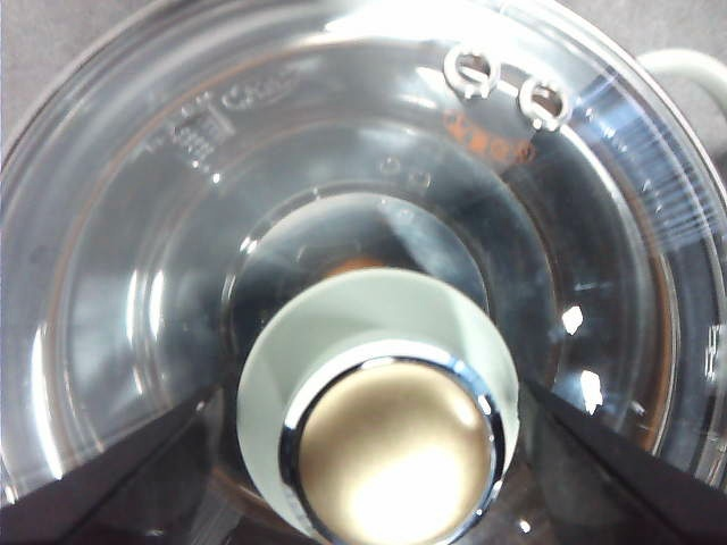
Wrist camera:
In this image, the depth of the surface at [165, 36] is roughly 14.3 cm.
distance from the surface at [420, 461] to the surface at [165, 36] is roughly 12.9 cm
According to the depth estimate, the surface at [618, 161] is 17.1 cm from the camera.
